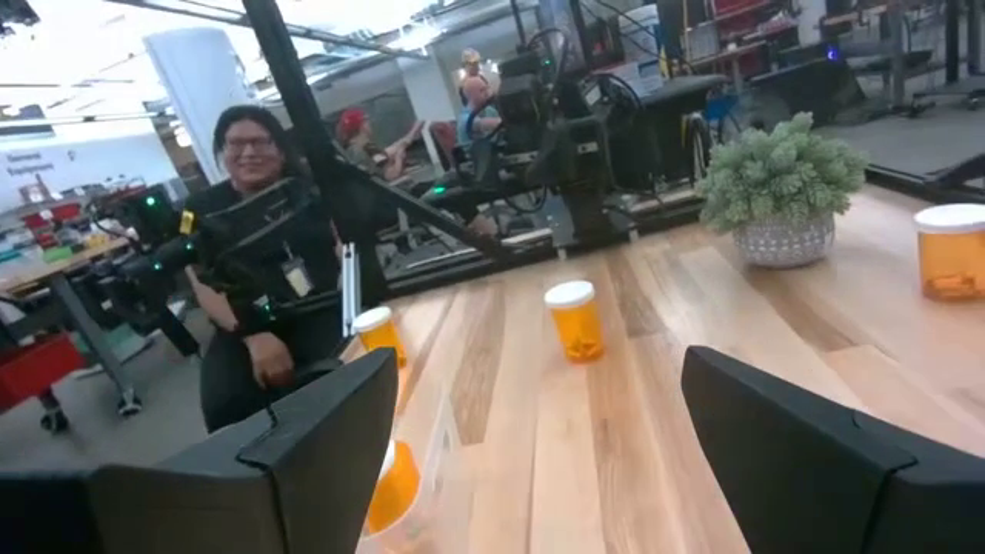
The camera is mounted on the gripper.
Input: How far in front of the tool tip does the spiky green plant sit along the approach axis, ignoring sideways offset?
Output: 369mm ahead.
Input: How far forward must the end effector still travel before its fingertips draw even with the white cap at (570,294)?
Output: Something like 324mm.
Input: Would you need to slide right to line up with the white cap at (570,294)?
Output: yes
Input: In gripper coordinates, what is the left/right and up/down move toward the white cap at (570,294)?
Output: You'd move 57mm right and 115mm down.
